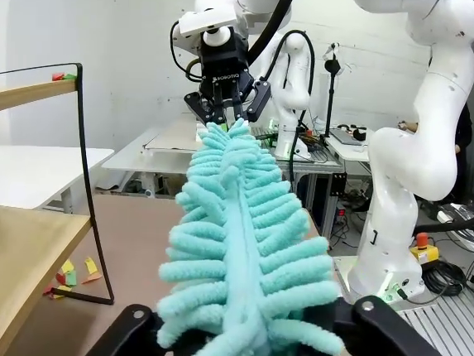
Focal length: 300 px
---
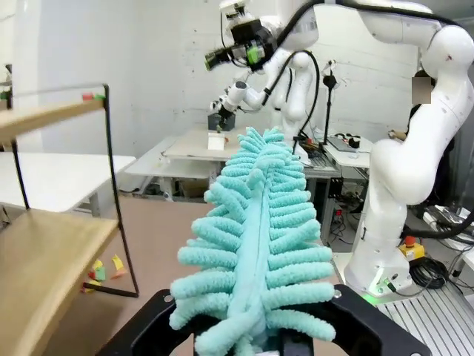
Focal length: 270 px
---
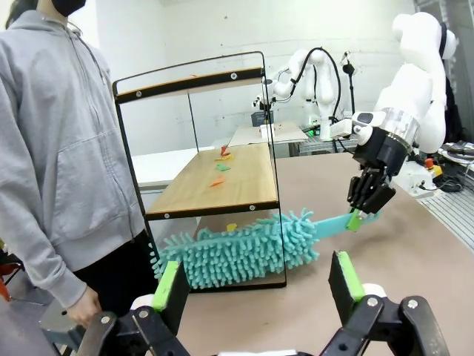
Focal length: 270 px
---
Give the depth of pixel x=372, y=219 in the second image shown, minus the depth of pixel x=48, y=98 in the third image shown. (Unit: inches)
8.6 inches
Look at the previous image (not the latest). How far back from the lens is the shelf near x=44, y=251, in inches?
11.2 inches
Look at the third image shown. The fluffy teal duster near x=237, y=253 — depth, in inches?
16.6 inches
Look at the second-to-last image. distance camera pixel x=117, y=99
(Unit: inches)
103.6 inches
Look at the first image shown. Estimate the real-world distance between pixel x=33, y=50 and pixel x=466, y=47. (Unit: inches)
85.9 inches
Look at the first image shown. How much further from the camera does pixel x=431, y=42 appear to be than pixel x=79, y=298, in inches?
2.8 inches
